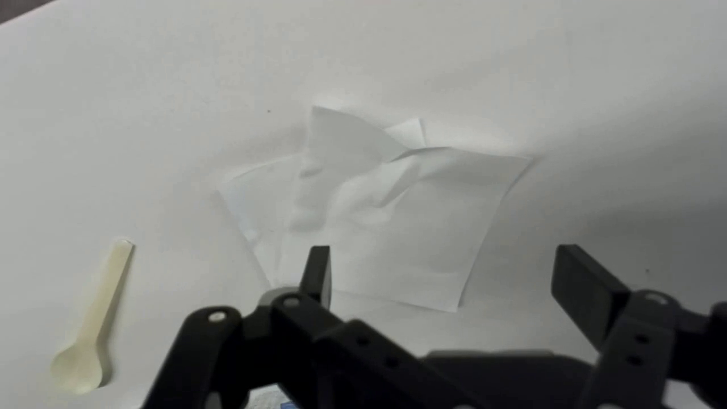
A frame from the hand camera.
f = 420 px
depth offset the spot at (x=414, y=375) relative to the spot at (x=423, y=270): -19.9 cm
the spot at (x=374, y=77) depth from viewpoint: 21.9 cm
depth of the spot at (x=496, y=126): 23.3 cm
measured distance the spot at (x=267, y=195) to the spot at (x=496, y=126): 13.8 cm
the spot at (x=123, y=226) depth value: 25.9 cm
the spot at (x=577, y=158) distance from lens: 24.3 cm
